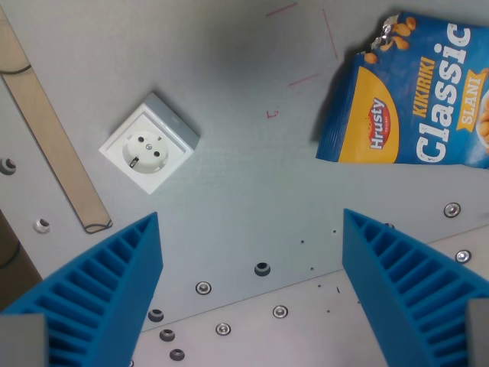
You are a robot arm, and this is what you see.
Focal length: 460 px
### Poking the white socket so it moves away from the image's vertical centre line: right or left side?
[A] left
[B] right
[B]

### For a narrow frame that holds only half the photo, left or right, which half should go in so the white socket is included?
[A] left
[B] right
[A]

